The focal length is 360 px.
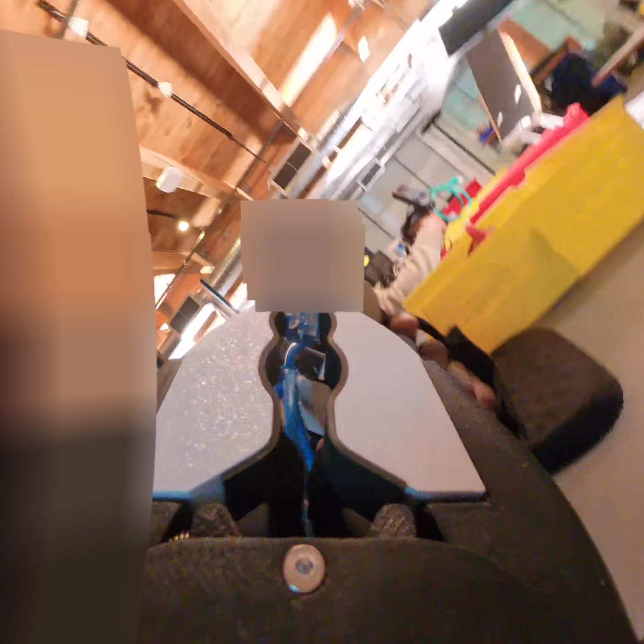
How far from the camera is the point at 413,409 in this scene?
0.267 feet

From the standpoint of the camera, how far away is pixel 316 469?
0.12 m

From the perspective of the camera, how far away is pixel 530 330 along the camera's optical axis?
1.167 feet

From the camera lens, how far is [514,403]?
284 mm

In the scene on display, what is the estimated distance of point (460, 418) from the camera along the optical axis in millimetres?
80

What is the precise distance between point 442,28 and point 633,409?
2.801 ft

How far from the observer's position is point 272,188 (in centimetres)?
496.7

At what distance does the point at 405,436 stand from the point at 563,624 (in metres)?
0.04

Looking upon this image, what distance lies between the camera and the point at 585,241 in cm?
38.5

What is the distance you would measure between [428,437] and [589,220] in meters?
0.42

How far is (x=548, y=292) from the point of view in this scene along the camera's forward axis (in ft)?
1.29

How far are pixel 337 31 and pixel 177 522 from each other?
18.855ft

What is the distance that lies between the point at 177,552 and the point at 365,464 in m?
0.04

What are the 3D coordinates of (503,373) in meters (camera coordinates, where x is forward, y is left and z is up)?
(0.333, -0.163, -0.047)

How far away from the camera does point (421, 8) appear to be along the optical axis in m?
4.21

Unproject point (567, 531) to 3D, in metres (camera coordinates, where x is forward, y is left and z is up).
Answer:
(0.060, -0.040, -0.034)

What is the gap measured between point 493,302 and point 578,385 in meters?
0.17

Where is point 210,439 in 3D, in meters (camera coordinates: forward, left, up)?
(0.071, 0.023, -0.024)
